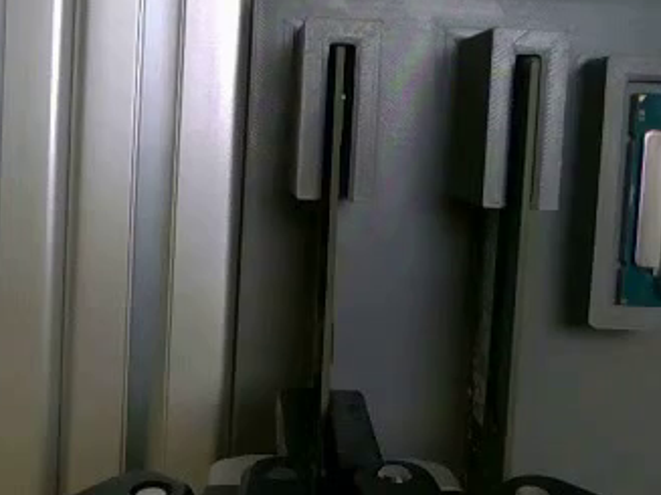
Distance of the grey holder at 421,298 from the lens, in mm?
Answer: 181 mm
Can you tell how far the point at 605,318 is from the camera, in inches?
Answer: 7 in
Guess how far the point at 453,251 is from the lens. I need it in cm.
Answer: 18 cm
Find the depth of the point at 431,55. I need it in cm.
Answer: 17 cm
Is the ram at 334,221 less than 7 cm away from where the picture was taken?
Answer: no
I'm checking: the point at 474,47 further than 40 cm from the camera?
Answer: no
